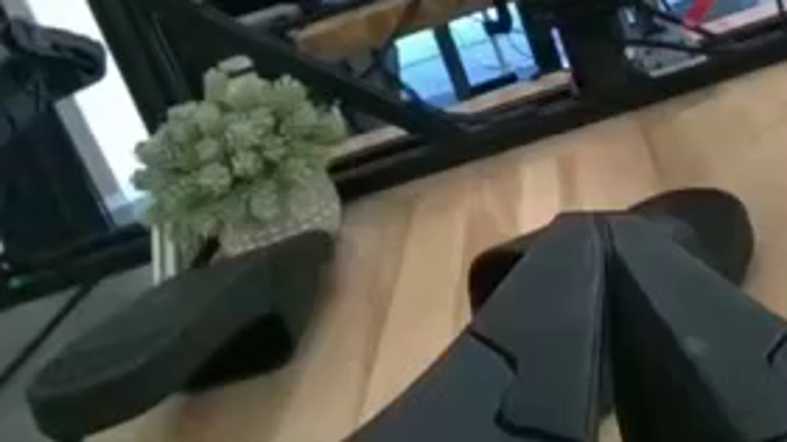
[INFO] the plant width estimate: 14.0 centimeters
